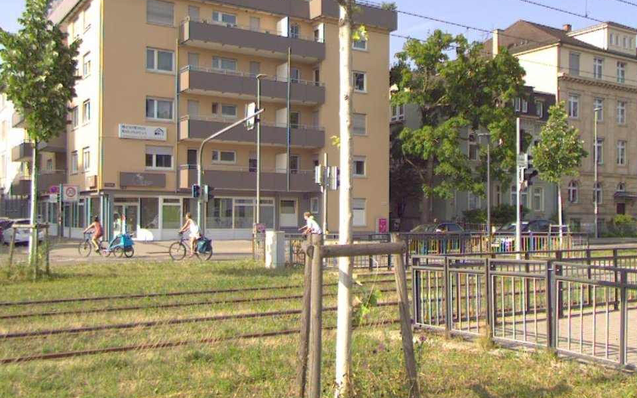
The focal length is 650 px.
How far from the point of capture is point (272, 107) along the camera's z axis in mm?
42135

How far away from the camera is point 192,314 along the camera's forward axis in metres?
9.48

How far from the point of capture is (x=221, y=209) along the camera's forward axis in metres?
40.8

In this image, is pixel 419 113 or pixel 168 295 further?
pixel 419 113

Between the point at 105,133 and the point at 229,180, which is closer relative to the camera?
the point at 105,133

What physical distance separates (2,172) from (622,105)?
61.5m

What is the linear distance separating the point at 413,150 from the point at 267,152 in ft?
37.1

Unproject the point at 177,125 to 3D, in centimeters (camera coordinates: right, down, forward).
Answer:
(-834, -418, 3804)

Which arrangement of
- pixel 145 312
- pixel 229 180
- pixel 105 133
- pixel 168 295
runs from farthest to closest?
pixel 229 180 → pixel 105 133 → pixel 168 295 → pixel 145 312

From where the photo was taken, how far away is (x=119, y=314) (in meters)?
9.51

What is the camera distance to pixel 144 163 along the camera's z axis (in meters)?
37.3

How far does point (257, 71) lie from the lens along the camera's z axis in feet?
111

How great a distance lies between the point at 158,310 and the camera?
32.1ft

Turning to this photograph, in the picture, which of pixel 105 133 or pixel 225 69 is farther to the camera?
pixel 225 69

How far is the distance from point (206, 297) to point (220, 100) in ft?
102

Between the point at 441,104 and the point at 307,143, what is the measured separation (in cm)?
1074

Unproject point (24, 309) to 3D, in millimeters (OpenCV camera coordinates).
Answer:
(-4436, 1594, 9561)

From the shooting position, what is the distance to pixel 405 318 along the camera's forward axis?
8511 mm

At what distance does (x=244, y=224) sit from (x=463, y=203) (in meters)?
17.3

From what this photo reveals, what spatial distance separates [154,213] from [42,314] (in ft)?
96.7

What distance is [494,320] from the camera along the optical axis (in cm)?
880

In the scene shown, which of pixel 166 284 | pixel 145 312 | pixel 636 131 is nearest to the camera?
pixel 145 312

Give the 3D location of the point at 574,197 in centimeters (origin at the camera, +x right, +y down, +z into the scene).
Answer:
(2285, -13, 6009)
